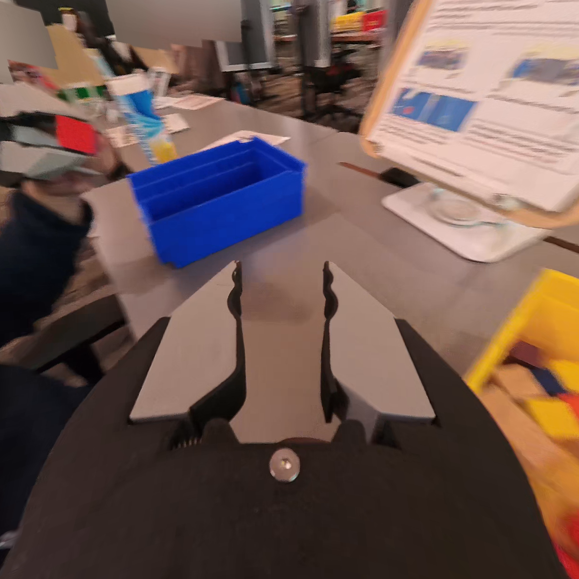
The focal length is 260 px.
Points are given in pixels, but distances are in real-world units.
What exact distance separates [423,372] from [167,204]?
593mm

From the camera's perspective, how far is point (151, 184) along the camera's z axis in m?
0.51

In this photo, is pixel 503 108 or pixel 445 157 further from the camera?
pixel 445 157

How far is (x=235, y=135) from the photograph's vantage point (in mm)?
885

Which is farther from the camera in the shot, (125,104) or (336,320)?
(125,104)

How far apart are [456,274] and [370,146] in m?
0.26

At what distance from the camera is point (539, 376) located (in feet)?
0.84

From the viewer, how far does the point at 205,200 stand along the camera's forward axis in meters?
0.58

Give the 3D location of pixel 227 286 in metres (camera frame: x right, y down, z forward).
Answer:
(-0.027, -0.001, 0.109)

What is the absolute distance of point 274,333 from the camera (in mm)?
346

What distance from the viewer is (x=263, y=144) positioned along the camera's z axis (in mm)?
536

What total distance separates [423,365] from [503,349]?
196 millimetres

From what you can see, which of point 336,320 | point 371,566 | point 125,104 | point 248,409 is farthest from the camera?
point 125,104

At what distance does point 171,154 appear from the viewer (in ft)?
2.35

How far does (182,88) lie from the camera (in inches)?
65.30

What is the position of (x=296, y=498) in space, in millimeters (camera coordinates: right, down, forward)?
(1, 37, 45)

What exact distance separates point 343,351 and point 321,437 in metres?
0.22

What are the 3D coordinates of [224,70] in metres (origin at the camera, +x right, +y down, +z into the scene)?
(-0.305, -1.013, 1.179)

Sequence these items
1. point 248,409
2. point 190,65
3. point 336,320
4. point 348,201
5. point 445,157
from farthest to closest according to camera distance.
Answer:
point 190,65 > point 348,201 > point 445,157 > point 248,409 > point 336,320

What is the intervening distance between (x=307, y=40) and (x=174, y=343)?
4.193 feet

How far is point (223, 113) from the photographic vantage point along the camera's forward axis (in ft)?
3.52

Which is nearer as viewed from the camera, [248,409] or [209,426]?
[209,426]

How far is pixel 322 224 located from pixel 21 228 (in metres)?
0.44
